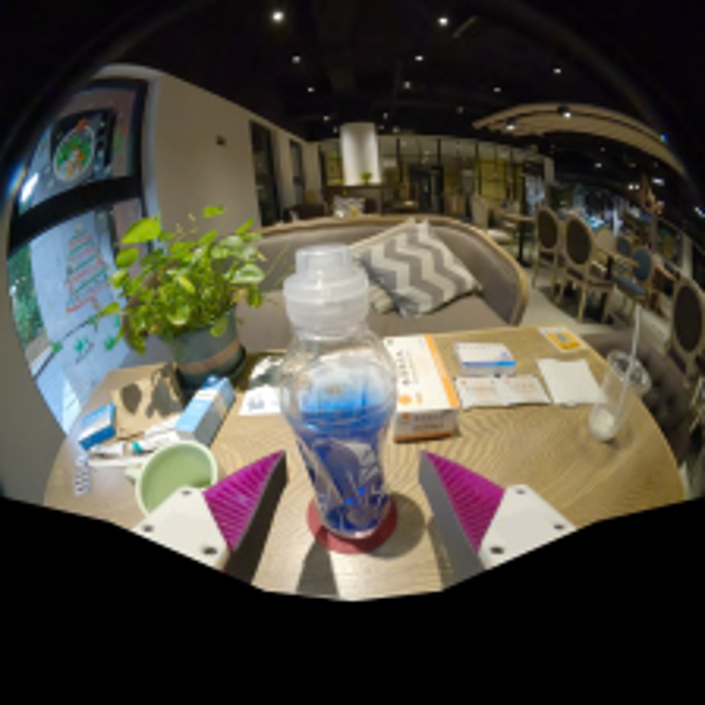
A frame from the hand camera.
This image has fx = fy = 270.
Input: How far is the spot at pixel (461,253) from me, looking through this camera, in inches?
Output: Close to 47 inches.
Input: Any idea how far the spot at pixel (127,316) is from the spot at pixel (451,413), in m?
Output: I get 0.48 meters.
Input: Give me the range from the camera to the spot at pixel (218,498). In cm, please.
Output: 9 centimeters from the camera.
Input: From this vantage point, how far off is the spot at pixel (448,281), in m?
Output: Maybe 1.10 meters.
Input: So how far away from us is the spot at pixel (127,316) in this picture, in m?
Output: It's 0.32 meters away.
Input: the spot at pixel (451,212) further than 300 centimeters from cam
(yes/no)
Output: Yes
